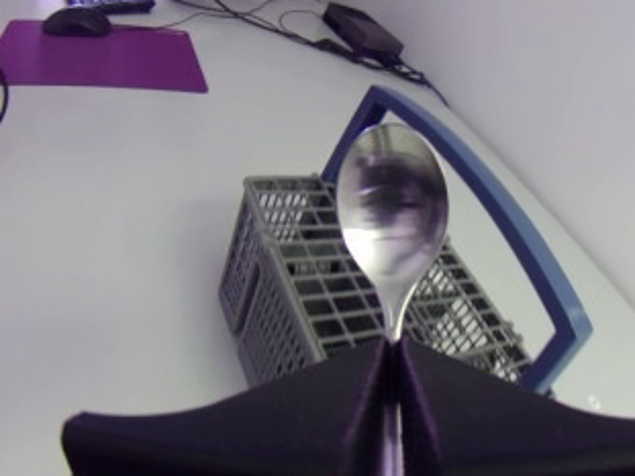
Given the spoon at pixel (388, 209) and pixel (182, 43), the farther one from the lens is pixel (182, 43).
The camera sees pixel (29, 62) at a depth of 55 cm.
From the look of it, pixel (254, 466) is 4 cm from the camera.
Depth comparison of pixel (525, 182) and pixel (611, 195): the farther is pixel (525, 182).
Of pixel (197, 19) and pixel (33, 103), nearest the camera position is pixel (33, 103).
As the crow flies, pixel (29, 62) to the spoon at pixel (388, 209) is 67 cm.
